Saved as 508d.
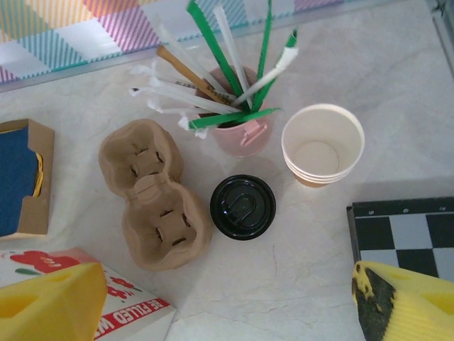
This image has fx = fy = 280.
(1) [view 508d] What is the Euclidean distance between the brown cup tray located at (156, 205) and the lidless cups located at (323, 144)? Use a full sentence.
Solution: The brown cup tray located at (156, 205) and the lidless cups located at (323, 144) sit about 25.0 cm from each other.
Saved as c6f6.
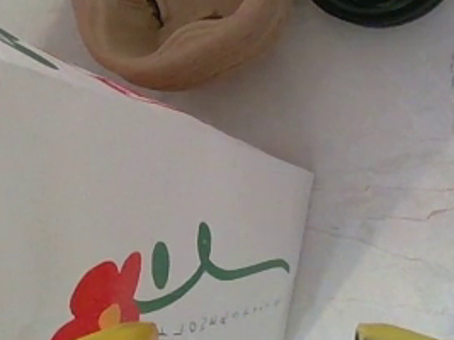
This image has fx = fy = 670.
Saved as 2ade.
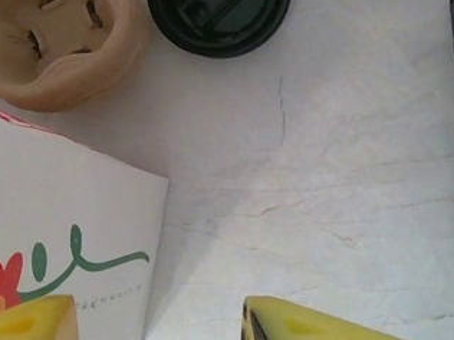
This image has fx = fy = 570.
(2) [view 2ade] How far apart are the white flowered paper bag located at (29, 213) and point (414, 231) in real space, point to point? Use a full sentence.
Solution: The real-world distance between the white flowered paper bag located at (29, 213) and point (414, 231) is approximately 24.6 cm.
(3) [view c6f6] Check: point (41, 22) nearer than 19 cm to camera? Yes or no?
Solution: no
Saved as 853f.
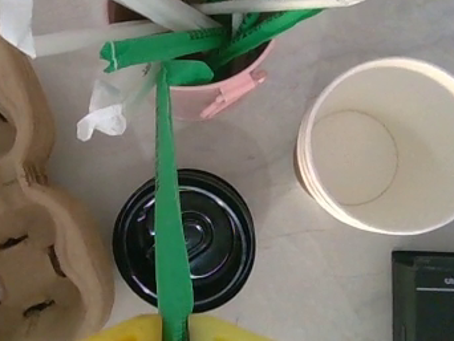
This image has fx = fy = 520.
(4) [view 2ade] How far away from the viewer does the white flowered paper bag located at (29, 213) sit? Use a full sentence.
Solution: From the lens, the white flowered paper bag located at (29, 213) is about 19.0 cm away.
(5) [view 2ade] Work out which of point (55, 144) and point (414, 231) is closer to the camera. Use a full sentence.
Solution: Out of point (55, 144) and point (414, 231), closest to the camera is point (55, 144).
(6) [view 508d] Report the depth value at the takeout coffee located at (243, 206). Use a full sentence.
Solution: The z-distance from the camera to the takeout coffee located at (243, 206) is 40.0 cm.
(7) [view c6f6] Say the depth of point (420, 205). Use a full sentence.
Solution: Point (420, 205) has a depth from the camera of 35.3 cm.
